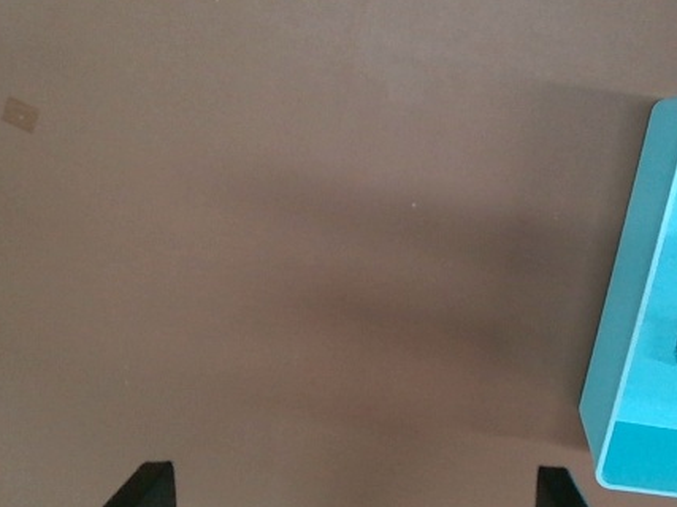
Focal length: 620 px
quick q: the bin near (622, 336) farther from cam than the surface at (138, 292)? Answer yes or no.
No
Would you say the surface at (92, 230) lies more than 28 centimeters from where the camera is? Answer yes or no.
Yes
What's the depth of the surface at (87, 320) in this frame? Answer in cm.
61.1 centimeters
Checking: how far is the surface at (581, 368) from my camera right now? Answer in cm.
55.9 centimeters
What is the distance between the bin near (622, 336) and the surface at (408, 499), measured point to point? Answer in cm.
28.1 centimeters
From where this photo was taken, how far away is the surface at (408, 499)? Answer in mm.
616 millimeters
